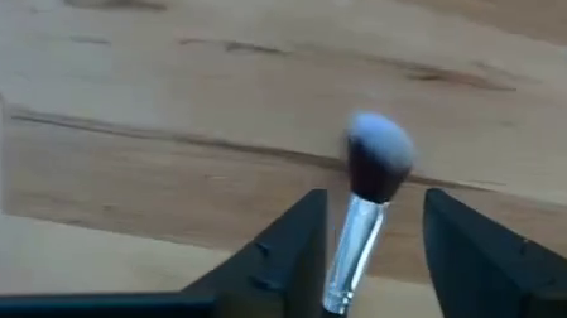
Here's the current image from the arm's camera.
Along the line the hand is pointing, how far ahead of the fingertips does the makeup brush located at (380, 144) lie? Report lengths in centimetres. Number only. 3.7
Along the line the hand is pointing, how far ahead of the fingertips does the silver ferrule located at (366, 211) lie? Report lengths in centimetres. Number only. 3.0
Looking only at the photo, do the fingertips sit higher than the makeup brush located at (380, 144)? no
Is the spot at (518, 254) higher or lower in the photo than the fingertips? lower
